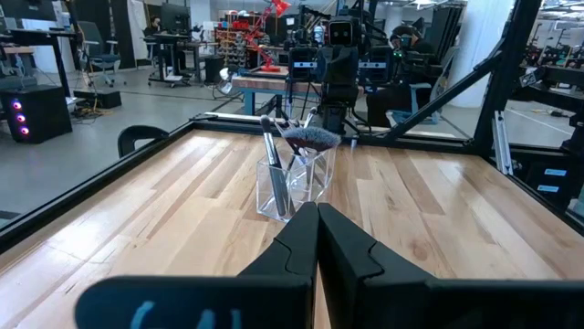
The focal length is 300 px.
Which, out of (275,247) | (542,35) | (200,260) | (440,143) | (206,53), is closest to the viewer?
(275,247)

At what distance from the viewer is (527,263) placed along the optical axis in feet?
1.173

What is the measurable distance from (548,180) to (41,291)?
0.956m

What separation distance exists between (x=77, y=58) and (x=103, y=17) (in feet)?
2.677

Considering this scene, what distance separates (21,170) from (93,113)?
179.5 centimetres

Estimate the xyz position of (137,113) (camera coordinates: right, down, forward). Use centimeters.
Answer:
(-211.2, -71.9, 396.0)

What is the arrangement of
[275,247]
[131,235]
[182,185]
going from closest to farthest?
[275,247], [131,235], [182,185]

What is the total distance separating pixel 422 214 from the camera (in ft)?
1.478

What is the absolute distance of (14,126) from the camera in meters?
2.763

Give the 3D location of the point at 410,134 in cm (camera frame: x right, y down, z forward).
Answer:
(30.1, -8.4, 76.4)

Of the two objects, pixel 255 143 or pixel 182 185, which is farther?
pixel 255 143

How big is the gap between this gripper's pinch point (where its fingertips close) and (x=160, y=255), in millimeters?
289

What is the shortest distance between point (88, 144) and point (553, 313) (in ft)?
11.577

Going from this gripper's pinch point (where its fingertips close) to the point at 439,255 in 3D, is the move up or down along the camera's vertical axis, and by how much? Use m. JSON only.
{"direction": "down", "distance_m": 0.090}

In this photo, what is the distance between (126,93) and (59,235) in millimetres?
5486

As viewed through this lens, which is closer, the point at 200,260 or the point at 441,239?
the point at 200,260

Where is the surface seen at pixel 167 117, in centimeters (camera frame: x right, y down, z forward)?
(-166.8, -65.5, 388.2)

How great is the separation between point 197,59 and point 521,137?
4.904 metres

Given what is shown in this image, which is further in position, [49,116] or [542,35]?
[542,35]

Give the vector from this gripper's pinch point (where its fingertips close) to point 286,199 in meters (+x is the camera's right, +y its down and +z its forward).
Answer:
(-0.020, 0.027, 0.307)

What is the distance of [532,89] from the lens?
81.1cm

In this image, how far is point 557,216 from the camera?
0.468 m

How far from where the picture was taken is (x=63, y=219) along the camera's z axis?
383mm

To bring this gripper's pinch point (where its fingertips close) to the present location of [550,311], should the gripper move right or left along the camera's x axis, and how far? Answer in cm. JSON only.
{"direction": "right", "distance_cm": 2.2}

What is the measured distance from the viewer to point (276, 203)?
41.9 cm

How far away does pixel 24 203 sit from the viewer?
1891mm

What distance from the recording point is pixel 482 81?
684 mm
